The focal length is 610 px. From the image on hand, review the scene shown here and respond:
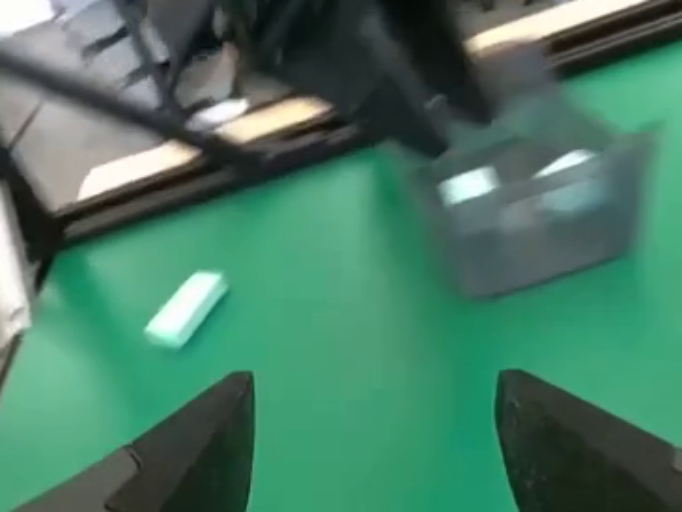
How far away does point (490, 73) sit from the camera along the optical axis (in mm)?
489

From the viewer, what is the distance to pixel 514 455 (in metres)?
0.096

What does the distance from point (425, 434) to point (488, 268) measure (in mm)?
108

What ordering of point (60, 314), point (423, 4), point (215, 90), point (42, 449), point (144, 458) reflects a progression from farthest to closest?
1. point (215, 90)
2. point (60, 314)
3. point (42, 449)
4. point (423, 4)
5. point (144, 458)

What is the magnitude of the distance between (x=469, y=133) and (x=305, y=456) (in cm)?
30.0

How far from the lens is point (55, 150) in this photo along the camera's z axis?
10.488 ft

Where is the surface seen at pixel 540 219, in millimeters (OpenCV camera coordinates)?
(112, -20, 346)

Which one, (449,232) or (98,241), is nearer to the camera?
(449,232)

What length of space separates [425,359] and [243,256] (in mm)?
199

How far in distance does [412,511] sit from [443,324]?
0.125m

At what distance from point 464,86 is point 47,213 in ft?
1.460

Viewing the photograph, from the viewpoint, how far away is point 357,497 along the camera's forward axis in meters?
0.295

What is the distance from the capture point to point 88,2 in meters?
2.341

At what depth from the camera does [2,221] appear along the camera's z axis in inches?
20.34

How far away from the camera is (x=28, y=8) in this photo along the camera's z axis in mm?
4123

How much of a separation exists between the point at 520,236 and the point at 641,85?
10.77 inches

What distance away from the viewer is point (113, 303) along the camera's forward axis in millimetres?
497

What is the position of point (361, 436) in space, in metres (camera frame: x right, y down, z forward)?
(0.011, 0.098, 0.325)

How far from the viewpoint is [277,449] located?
33.2 cm

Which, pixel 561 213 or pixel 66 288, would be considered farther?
pixel 66 288

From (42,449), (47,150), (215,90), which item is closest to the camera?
(42,449)

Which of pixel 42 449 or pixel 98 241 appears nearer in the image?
pixel 42 449

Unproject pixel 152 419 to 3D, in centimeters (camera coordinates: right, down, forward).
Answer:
(-12.1, 10.5, 37.7)
